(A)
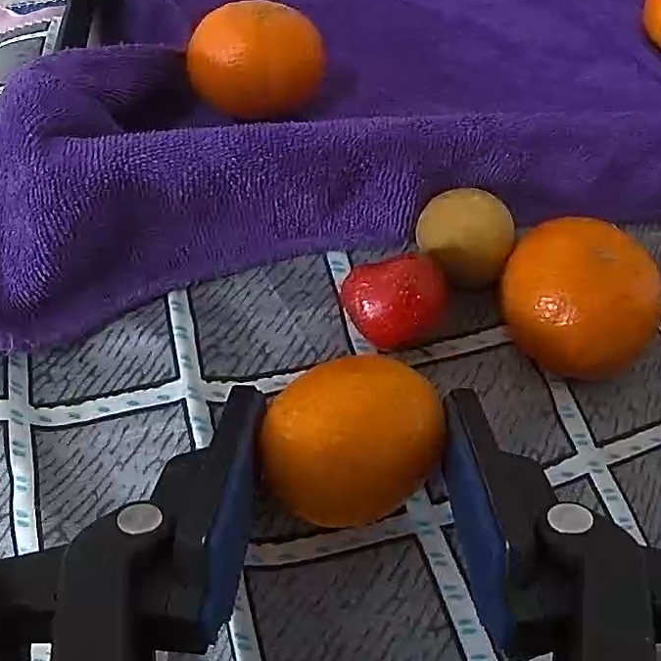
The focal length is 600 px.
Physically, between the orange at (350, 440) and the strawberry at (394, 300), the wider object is the orange.
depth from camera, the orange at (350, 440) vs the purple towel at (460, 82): closer
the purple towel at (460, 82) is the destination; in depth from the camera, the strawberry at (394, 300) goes farther
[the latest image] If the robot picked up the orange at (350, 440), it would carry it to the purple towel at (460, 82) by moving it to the right in the frame.
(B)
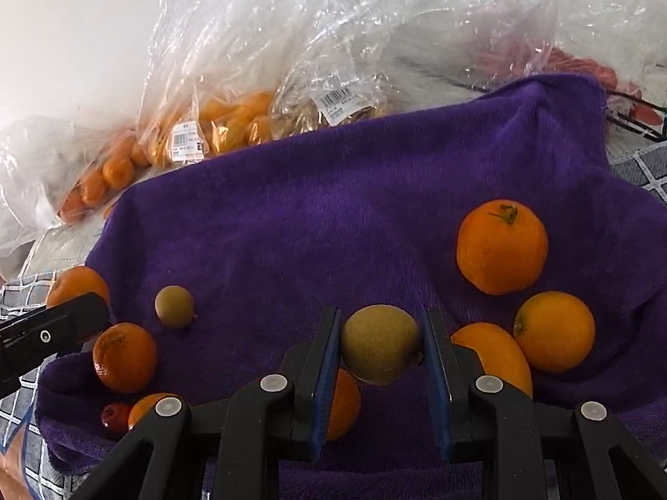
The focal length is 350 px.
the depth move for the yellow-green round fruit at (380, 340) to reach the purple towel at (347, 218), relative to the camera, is farther
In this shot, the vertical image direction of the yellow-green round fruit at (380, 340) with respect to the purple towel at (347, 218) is down.
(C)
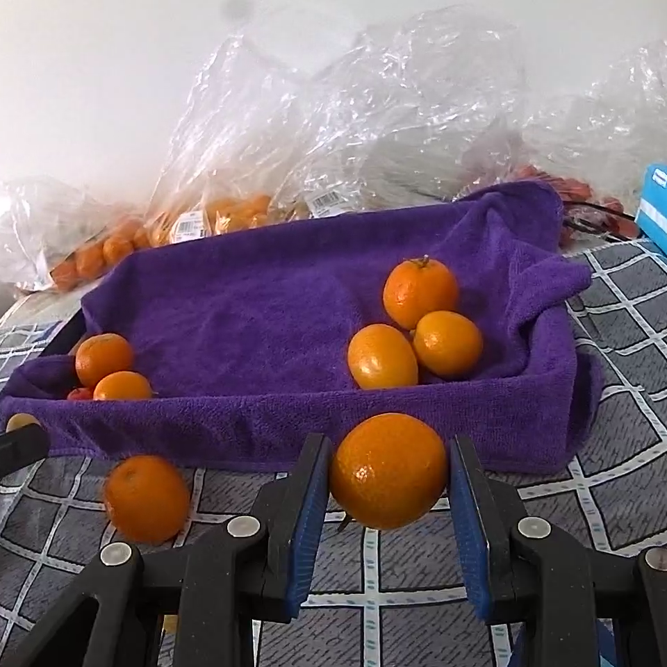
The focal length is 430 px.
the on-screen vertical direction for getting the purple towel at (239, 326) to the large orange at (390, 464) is down
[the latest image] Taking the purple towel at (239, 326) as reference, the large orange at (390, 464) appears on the right side in the photo.
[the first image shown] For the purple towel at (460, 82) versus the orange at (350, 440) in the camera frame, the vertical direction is up.
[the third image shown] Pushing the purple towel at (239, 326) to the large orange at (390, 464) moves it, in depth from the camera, closer
